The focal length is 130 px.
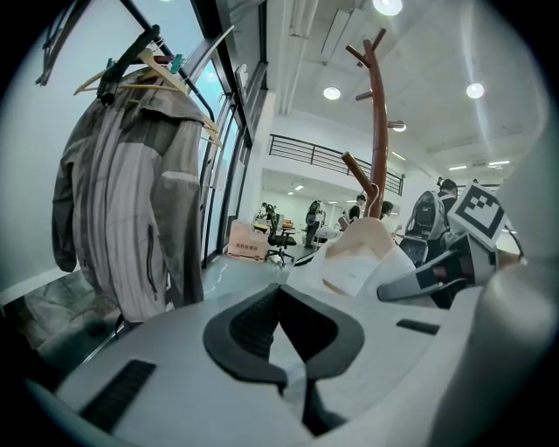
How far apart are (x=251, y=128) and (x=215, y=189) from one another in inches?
76.44

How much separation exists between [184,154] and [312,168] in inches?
174.53

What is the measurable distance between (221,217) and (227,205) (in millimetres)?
243

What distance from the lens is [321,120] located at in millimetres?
3837

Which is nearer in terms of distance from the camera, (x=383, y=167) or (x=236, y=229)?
(x=383, y=167)

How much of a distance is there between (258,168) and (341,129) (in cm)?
344.2

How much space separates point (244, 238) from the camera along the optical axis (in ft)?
7.802

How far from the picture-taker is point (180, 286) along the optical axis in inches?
13.32

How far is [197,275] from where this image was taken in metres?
0.383

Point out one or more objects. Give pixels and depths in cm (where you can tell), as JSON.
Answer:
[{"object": "rack", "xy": [379, 132], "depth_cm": 20.5}, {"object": "garment", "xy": [131, 201]}]

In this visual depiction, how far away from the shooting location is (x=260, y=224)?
3304 mm

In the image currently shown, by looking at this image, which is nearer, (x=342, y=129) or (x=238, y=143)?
(x=238, y=143)

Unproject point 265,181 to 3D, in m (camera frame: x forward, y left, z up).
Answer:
(4.450, 0.432, 1.418)

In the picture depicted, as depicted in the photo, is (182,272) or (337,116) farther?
(337,116)

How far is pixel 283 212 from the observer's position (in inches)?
186.86

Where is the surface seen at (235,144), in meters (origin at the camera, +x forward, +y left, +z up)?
(2.088, 0.764, 1.379)

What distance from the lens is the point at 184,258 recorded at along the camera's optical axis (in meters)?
0.344

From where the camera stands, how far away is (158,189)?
0.264 meters
